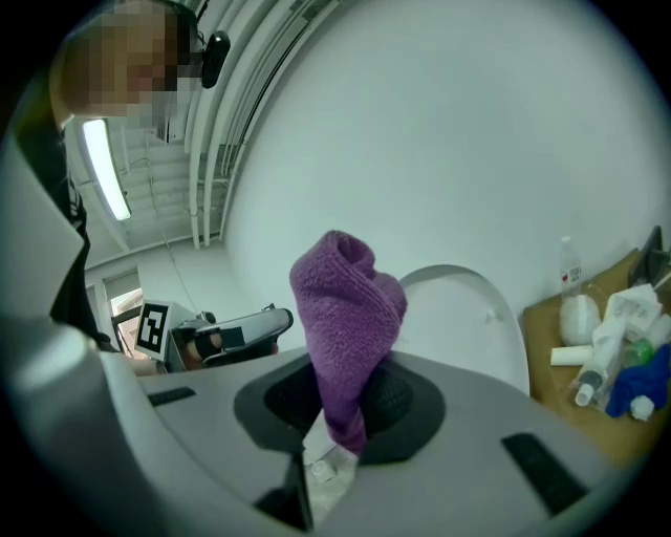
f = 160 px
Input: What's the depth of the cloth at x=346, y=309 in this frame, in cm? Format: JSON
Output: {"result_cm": 8}
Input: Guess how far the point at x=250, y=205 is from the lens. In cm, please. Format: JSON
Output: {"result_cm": 137}
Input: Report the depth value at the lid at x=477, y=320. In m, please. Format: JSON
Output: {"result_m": 0.30}
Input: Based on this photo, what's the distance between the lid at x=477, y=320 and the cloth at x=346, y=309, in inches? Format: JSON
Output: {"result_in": 17}
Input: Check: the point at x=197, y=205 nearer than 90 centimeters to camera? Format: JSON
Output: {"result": false}
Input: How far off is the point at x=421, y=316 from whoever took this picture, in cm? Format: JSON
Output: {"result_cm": 40}
